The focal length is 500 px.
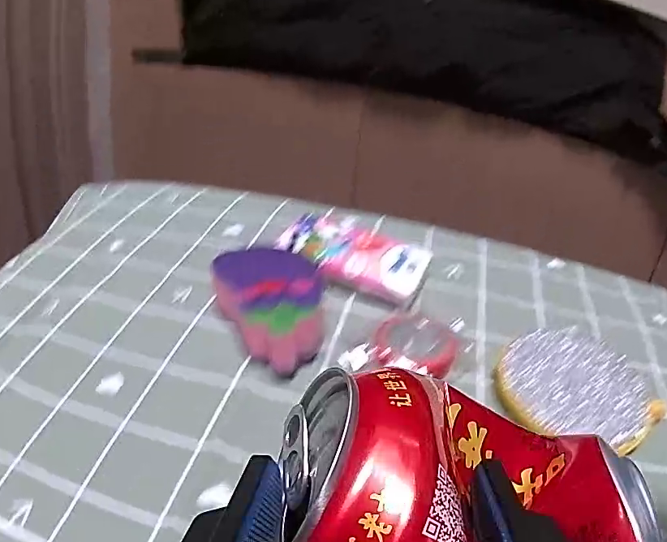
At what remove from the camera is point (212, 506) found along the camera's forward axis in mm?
208

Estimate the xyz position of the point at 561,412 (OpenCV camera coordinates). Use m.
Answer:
(0.130, 0.079, 0.256)

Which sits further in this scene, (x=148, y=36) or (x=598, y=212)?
(x=148, y=36)

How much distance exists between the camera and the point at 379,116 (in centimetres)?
65.3

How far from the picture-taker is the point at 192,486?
0.22 meters

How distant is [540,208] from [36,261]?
0.58 meters

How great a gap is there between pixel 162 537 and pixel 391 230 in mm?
328

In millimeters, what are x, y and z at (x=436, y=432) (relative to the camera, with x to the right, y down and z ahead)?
(23, 35, 104)

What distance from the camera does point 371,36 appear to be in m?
0.59

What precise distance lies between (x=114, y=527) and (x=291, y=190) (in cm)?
61.8

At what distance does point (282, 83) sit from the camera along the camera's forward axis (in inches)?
27.07

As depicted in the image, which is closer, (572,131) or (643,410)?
(643,410)

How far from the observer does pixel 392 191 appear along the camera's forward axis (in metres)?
0.69

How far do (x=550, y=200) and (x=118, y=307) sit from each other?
0.52 meters

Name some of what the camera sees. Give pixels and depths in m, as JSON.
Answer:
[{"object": "dented red can", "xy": [452, 519], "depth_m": 0.090}]

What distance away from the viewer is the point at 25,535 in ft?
0.58

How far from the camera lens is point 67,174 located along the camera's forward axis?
0.80m

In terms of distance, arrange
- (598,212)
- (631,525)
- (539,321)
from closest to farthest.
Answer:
(631,525) → (539,321) → (598,212)
